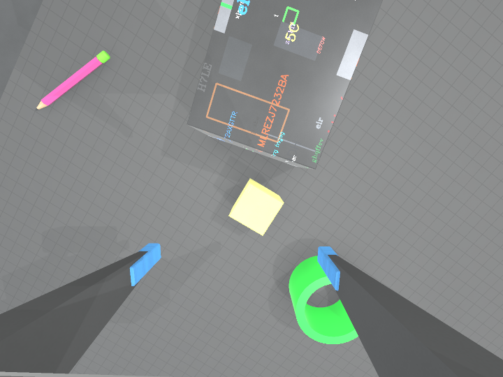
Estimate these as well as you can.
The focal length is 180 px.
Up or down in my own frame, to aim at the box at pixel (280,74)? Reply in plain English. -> To be aimed dead at the box at pixel (280,74), I should move in my camera view up.
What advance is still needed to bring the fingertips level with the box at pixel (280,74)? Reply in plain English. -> The approach-axis offset between the TCP and the box at pixel (280,74) is 5.5 centimetres.
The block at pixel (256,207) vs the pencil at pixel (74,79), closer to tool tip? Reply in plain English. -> Considering the block at pixel (256,207) and the pencil at pixel (74,79), the one nearest the gripper tips turns out to be the block.
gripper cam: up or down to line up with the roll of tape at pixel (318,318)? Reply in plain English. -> In my own camera frame, to point at the roll of tape at pixel (318,318) I have to go down.
